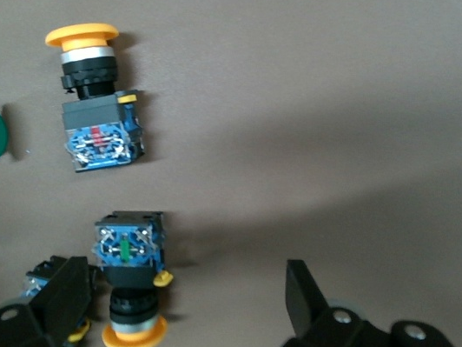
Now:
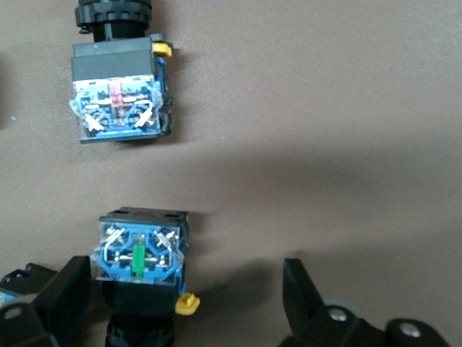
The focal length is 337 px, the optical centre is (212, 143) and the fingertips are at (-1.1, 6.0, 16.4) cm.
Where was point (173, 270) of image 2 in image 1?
[149, 257]
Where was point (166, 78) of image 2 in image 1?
[135, 115]
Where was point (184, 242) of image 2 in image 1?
[160, 234]
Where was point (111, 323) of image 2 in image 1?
[112, 295]
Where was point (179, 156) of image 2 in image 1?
[152, 170]
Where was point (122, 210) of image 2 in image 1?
[113, 215]
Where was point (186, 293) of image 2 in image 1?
[162, 270]
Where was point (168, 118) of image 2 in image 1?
[137, 148]
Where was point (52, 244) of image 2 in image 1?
[67, 241]
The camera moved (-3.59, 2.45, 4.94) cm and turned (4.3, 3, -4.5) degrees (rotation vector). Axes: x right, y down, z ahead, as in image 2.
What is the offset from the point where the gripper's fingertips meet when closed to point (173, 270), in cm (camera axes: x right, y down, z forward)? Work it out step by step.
In image 1: (149, 257)
Lens distortion: small
Without the rotation = (149, 257) rotated by (-4.3, -3, 4.5) degrees = (118, 281)
Shift in x = 118 − 173 = -55 px
Pixels from centre = 118 − 212 = -94 px
Depth = (focal length × move right − pixels from centre × move ahead) ÷ shift = (337 × (-3.59) − (-94) × 4.94) ÷ (-55) = (-1209.83 − (-464.36)) ÷ (-55) = -745.47 ÷ (-55) = 13.6 cm
Right of the camera = (x − centre x) × depth ÷ focal length = (173 − 212) × 13.6 ÷ 337 = -1.6 cm
Down from the camera = (y − centre y) × depth ÷ focal length = (270 − 143) × 13.6 ÷ 337 = 5.1 cm
Offset = (right, down, depth) − fingertips = (-1.6, 5.1, 13.6) − (-1.1, 6.0, 16.4) = (-0.5, -0.9, -2.8) cm
Between the fingers? maybe
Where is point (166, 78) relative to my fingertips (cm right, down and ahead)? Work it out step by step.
In image 1: (135, 115)
Lens distortion: small
Without the rotation = (135, 115) rotated by (-4.3, -3, 4.5) degrees = (118, 133)
Shift in y = 133 − 78 = 55 px
Pixels from centre = 133 − 143 = -10 px
Depth = (focal length × move down − pixels from centre × move ahead) ÷ shift = (337 × 2.45 − (-10) × 4.94) ÷ 55 = (825.65 − (-49.4)) ÷ 55 = 875.05 ÷ 55 = 15.9 cm
Right of the camera = (x − centre x) × depth ÷ focal length = (166 − 212) × 15.9 ÷ 337 = -2.2 cm
Down from the camera = (y − centre y) × depth ÷ focal length = (78 − 143) × 15.9 ÷ 337 = -3.1 cm
Offset = (right, down, depth) − fingertips = (-2.2, -3.1, 15.9) − (-1.1, 6.0, 16.4) = (-1.1, -9.1, -0.5) cm
Between the fingers? no
